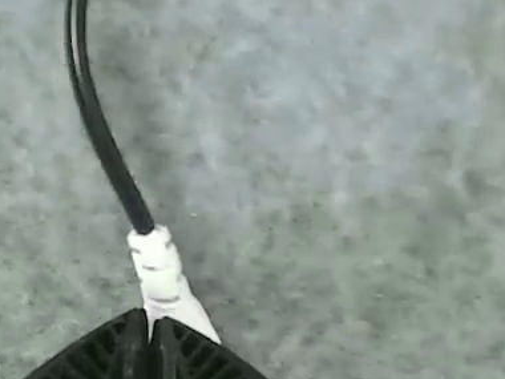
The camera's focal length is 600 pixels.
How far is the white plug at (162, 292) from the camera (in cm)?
13.8
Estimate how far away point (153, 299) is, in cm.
13.3
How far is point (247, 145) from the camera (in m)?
0.123
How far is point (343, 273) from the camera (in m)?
0.136
